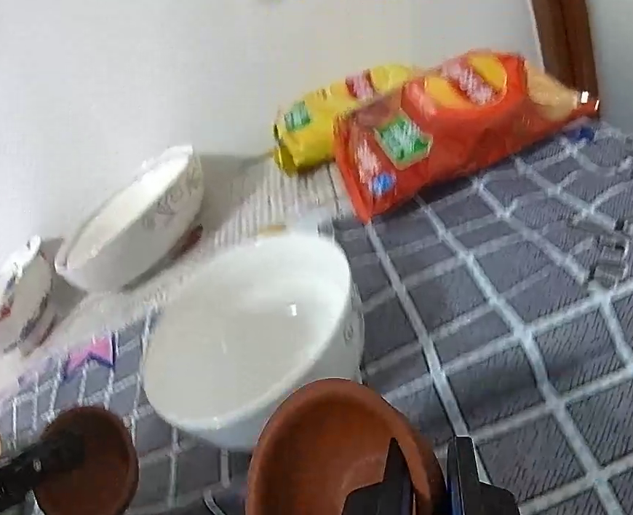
Prompt: Now find how far point (492, 427) is from point (274, 425).
(A) 14.7 cm (B) 10.1 cm
Response: (B) 10.1 cm

Prompt: quick q: point (444, 28) farther from cam than point (550, 124)?
(A) Yes (B) No
Response: (A) Yes

Prompt: From where this photo was taken, how far away is point (431, 295)?
(A) 34.7 cm (B) 16.9 cm (C) 24.2 cm (D) 11.8 cm
Response: (C) 24.2 cm

Prompt: Okay, point (492, 427) versus point (274, 425): which one's closer to the camera?
(A) point (492, 427) (B) point (274, 425)
Response: (B) point (274, 425)

Prompt: From where the camera is, is point (342, 106) the more distant one compared to point (450, 394)?
(A) No (B) Yes
Response: (B) Yes

Prompt: how far is point (450, 394) from point (431, 295) in real life
(A) 5.1 cm (B) 7.4 cm (C) 3.6 cm
Response: (B) 7.4 cm

